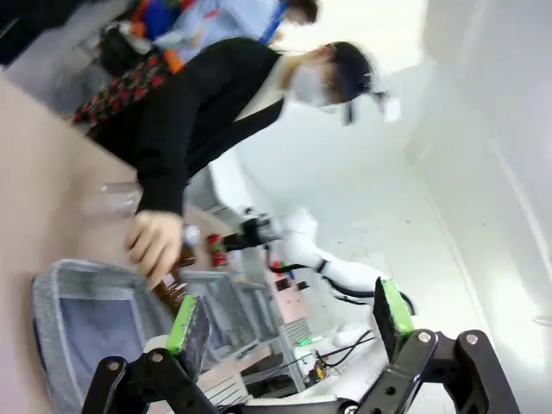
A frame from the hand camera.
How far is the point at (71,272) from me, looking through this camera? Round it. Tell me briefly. I'd estimate 0.4 metres.
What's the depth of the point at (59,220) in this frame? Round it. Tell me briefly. 0.5 metres or so.
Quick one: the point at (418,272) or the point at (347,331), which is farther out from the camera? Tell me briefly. The point at (418,272) is deeper.
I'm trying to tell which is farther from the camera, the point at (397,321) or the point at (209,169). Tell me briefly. The point at (209,169) lies farther out.
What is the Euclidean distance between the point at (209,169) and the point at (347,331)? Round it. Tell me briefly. 1.5 metres or so.
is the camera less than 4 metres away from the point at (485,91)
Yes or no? yes
